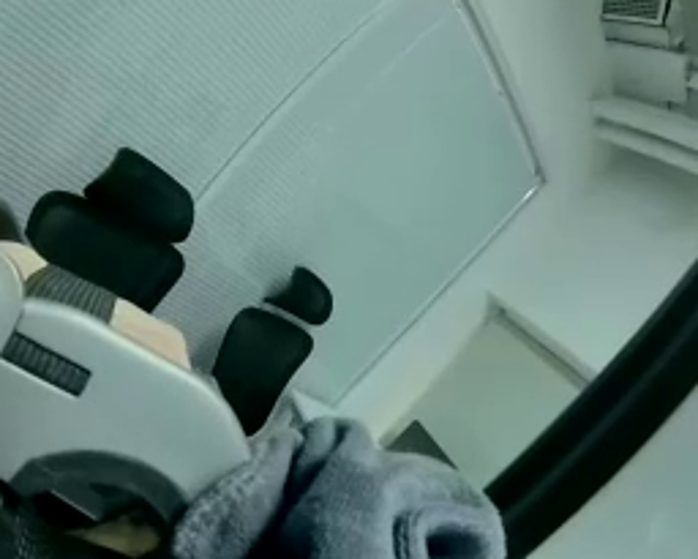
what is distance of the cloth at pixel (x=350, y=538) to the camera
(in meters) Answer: Approximately 0.076 meters.
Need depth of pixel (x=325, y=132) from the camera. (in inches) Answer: Close to 52.9 inches.
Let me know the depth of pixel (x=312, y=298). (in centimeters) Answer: 153.0 centimeters, roughly.
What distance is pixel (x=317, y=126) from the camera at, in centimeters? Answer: The camera is 132.3 centimeters from pixel (x=317, y=126).
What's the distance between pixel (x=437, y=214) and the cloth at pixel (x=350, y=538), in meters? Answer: Just about 1.710 meters.
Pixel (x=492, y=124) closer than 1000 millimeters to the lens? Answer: Nope
